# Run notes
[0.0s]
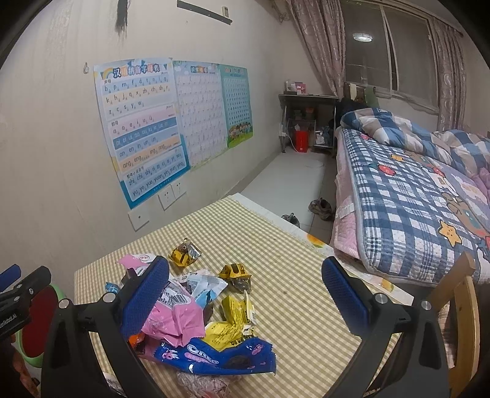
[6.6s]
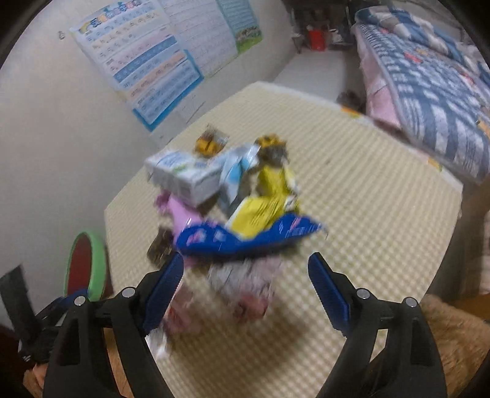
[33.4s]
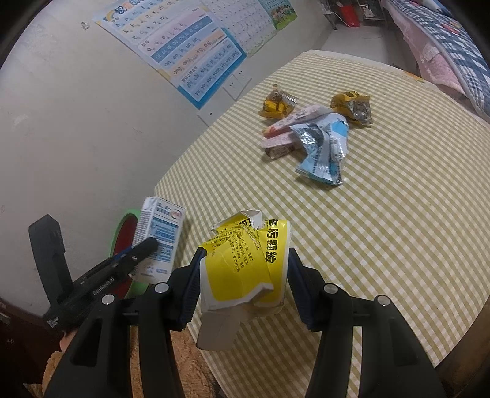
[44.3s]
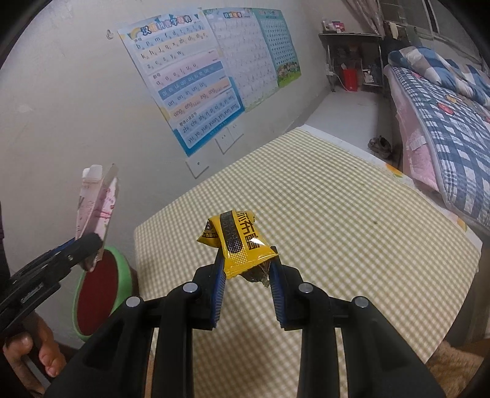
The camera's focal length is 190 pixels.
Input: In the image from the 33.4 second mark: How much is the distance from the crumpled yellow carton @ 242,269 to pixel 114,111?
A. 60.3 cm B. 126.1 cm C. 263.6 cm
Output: A
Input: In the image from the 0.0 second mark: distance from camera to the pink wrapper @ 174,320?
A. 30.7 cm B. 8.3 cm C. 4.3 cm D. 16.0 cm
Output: D
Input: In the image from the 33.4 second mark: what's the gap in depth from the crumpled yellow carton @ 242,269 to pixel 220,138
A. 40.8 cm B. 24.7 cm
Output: B
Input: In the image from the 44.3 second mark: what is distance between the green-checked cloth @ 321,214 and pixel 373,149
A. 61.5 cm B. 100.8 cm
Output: B
